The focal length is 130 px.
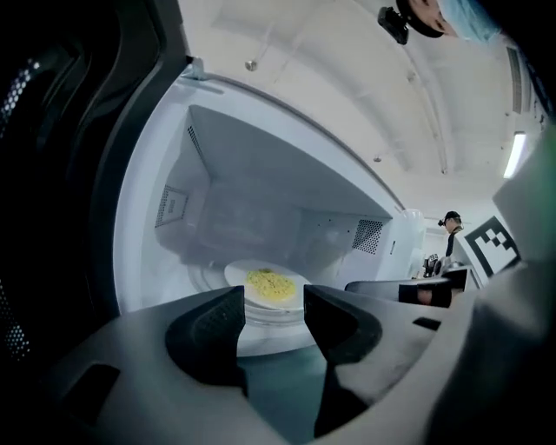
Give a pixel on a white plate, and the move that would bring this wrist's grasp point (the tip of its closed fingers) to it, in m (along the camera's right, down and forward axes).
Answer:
(261, 300), offset (-0.029, 0.047, 0.044)

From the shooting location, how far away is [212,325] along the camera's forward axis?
0.053 m

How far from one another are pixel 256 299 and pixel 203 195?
253mm

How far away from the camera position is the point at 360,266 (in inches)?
8.05

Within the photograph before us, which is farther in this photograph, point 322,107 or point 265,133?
point 322,107

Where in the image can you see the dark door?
(52, 174)

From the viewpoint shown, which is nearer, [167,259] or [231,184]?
[167,259]

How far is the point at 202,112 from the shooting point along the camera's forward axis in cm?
7.0

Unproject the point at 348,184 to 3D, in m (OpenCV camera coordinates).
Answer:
(0.078, -0.041, 0.130)

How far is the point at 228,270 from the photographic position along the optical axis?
7.67 inches

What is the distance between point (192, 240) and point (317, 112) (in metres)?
3.670

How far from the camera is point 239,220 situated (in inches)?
13.81

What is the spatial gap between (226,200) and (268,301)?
0.266m

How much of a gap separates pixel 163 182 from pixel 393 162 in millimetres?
4949

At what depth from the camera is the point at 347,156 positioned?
11.6cm

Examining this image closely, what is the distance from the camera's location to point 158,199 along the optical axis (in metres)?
0.080

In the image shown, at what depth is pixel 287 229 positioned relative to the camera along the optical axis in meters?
0.405

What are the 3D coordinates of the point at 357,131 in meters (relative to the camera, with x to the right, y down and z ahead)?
(2.038, -2.309, 2.627)
